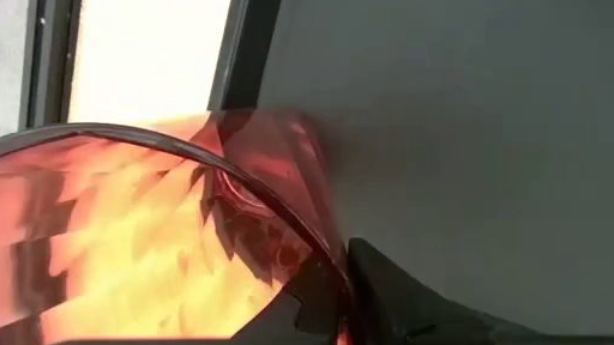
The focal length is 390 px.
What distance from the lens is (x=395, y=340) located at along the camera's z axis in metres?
0.06

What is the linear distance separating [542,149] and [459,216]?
5.3 cm

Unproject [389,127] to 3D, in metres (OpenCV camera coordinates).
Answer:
(0.045, -0.024, 0.213)

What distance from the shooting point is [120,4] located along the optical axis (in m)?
0.24

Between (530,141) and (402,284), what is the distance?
0.16 m

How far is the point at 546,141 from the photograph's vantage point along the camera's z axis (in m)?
0.20

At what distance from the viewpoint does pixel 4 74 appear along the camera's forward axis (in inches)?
9.99

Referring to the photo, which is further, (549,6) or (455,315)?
(549,6)

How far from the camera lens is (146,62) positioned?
0.24 metres

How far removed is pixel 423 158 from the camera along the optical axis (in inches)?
8.32

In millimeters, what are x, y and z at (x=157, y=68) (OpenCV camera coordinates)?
(-92, -64, 243)

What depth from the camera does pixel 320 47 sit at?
216 mm

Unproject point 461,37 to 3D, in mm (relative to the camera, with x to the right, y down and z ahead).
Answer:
(78, -68, 198)

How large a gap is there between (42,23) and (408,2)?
217mm

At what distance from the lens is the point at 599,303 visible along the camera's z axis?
0.20 meters

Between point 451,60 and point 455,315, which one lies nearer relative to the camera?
point 455,315

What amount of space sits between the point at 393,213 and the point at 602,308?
0.12 metres

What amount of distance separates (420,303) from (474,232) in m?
0.16

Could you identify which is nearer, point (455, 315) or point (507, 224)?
point (455, 315)

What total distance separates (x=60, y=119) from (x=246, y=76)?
14.0 cm

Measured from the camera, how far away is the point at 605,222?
0.635 ft
